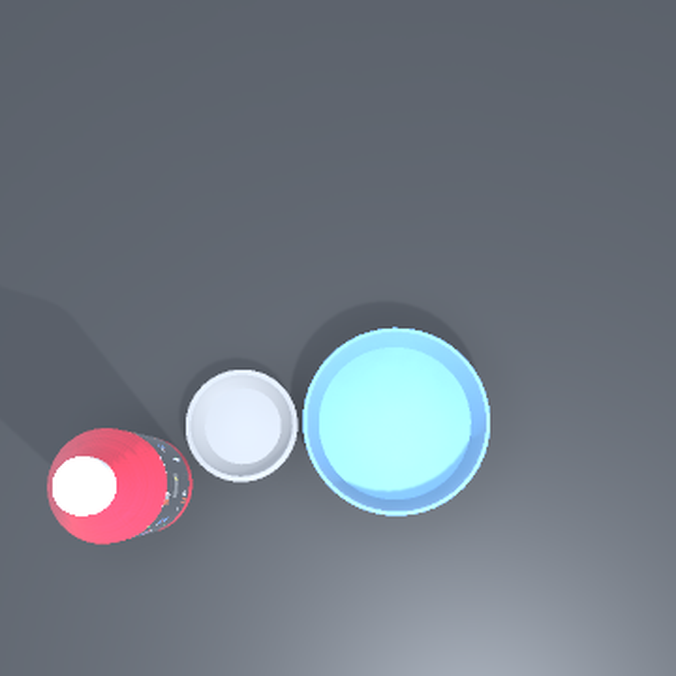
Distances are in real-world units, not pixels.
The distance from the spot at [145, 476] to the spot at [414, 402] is 21.0 centimeters.
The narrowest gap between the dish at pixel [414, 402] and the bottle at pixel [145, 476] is 8.0 centimeters.
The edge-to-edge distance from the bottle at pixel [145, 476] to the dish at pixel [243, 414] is 0.7 centimeters.
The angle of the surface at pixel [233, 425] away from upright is 90°.
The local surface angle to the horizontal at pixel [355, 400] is 0°.
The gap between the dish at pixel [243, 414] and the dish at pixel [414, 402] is 0.8 centimeters.
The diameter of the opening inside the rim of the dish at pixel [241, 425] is 6.8 centimeters.
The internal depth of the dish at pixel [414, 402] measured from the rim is 2.5 centimeters.
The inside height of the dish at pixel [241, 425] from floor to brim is 1.0 centimeters.
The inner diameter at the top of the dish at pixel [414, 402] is 11.8 centimeters.
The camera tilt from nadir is 7°.
